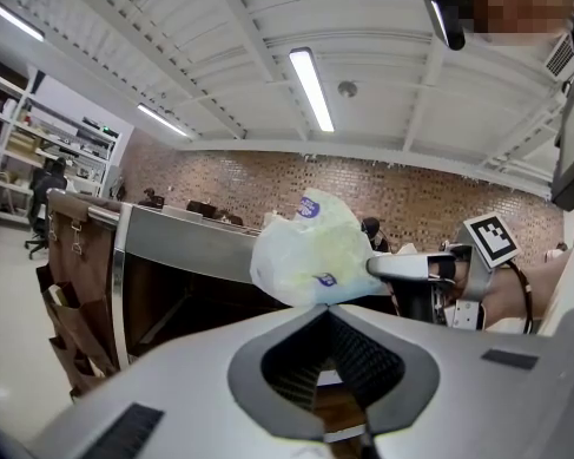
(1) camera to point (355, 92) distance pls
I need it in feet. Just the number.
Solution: 4.4
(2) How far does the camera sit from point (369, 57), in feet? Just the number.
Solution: 3.7
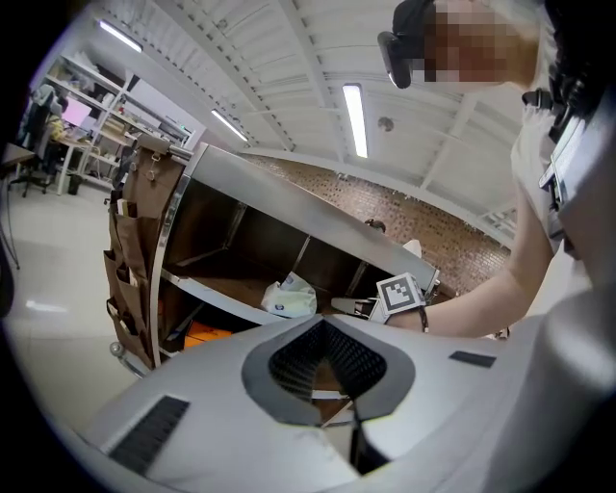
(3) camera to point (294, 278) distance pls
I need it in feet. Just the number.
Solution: 1.4
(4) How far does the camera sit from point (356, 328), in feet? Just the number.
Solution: 0.3
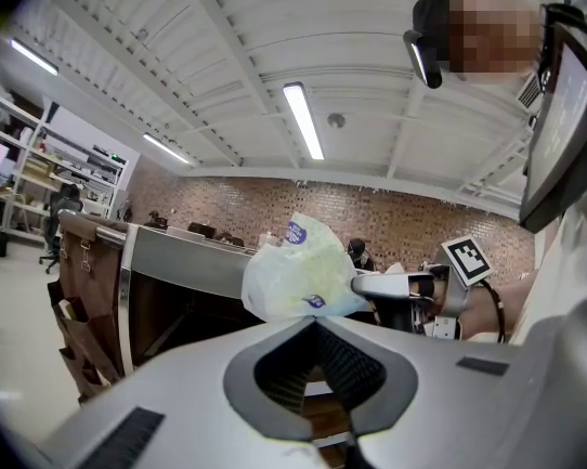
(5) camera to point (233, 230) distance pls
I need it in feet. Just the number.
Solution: 9.5
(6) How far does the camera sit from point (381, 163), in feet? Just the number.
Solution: 7.8
